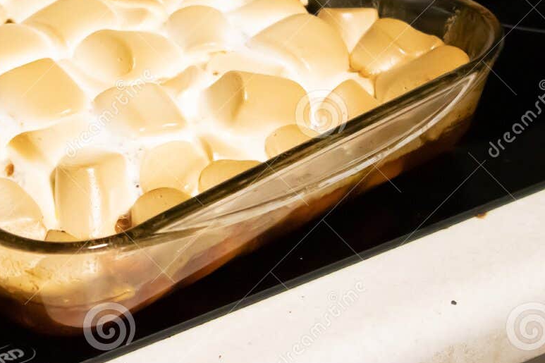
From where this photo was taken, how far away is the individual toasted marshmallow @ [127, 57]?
79.9 cm.
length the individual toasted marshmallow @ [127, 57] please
4.4 cm.
